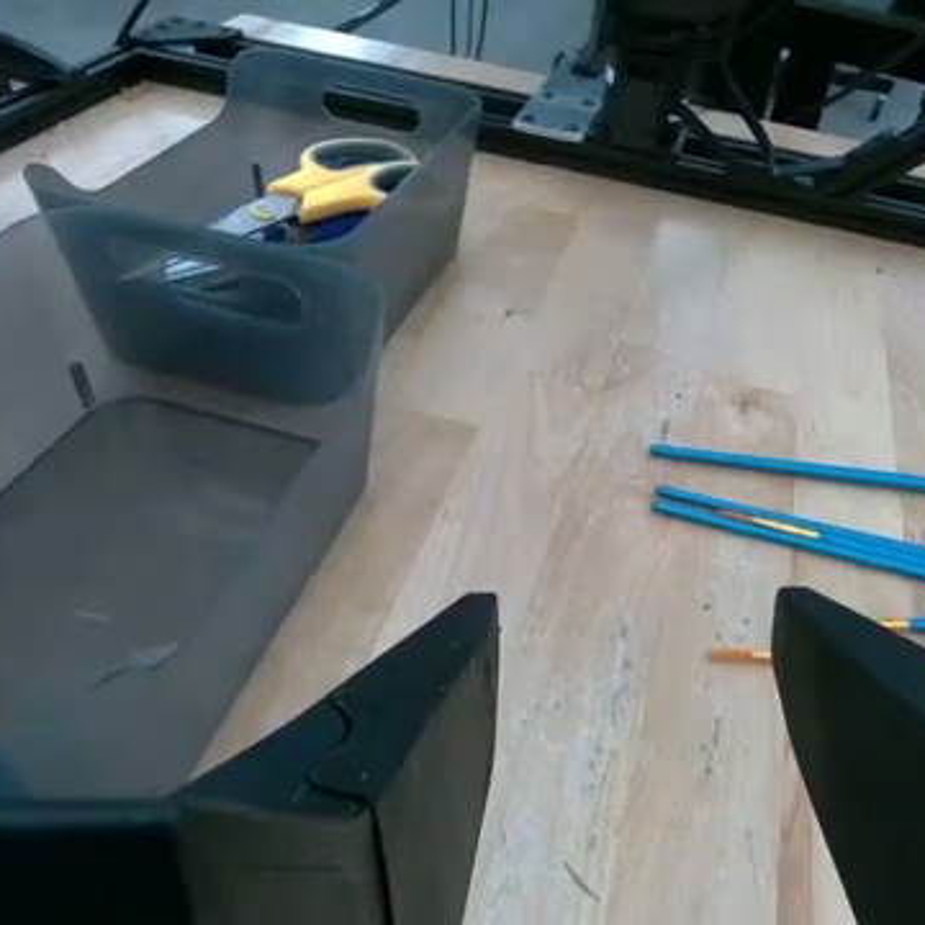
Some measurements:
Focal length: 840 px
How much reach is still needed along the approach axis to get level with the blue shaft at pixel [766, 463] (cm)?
25.0

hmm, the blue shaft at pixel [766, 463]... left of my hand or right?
right

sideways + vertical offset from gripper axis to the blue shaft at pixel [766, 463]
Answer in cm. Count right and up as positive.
(8.3, -6.7)

